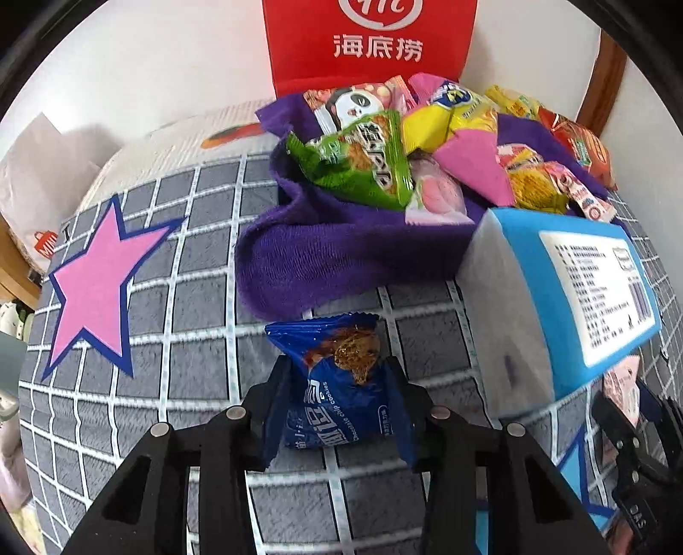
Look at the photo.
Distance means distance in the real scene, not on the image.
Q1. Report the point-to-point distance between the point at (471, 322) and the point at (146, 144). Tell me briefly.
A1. 428 mm or so.

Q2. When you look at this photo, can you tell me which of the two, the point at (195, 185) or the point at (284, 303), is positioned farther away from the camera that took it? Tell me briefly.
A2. Farther: the point at (195, 185)

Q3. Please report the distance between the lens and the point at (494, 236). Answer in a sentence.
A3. The camera is 99 mm from the point at (494, 236).

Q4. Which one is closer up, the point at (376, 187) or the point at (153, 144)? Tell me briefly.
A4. The point at (376, 187), by the look of it.

